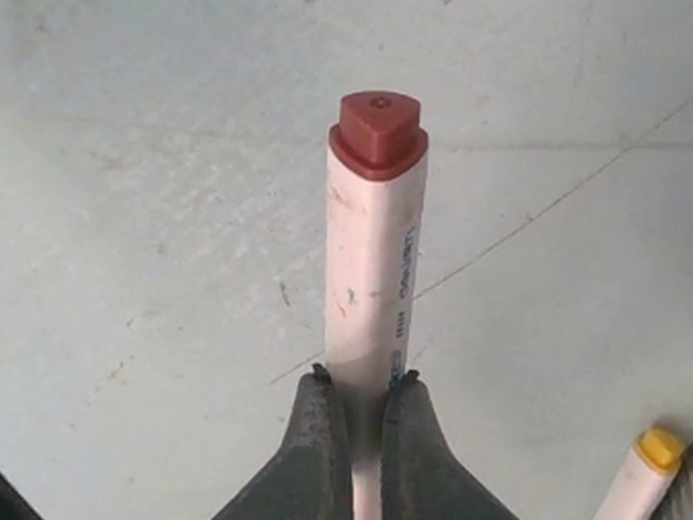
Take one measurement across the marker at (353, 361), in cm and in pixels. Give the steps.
Actual size ≈ 1.3 cm
Edge pixels: (322, 360), (407, 365)
Apparent size = √((407 − 322)² + (365 − 360)²) = 85 px
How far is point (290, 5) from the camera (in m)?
0.211
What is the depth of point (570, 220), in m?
0.217
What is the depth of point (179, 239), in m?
0.236
